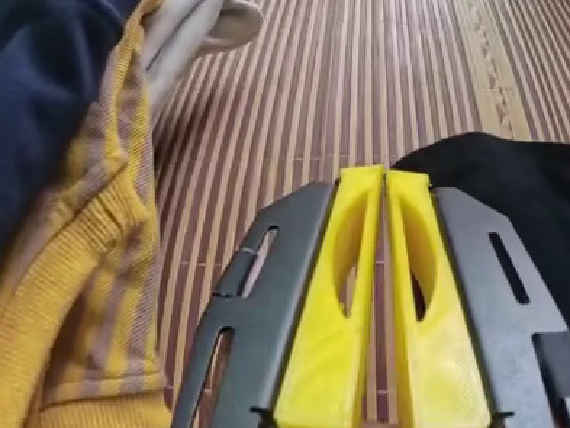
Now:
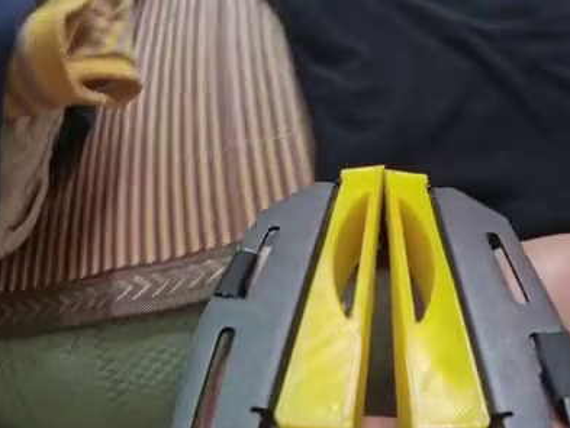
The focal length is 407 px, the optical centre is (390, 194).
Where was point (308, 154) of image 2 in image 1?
out of view
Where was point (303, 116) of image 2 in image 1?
out of view
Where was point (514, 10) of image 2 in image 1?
out of view
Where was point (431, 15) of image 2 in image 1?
out of view
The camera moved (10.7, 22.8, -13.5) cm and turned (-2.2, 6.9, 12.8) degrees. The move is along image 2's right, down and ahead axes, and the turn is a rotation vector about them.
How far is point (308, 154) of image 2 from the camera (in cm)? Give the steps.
Match in image 1: out of view, so can't triangulate
Depth by eye ≈ 32.8 cm
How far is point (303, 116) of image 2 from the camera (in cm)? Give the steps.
Match in image 1: out of view, so can't triangulate
Depth by eye ≈ 34.6 cm
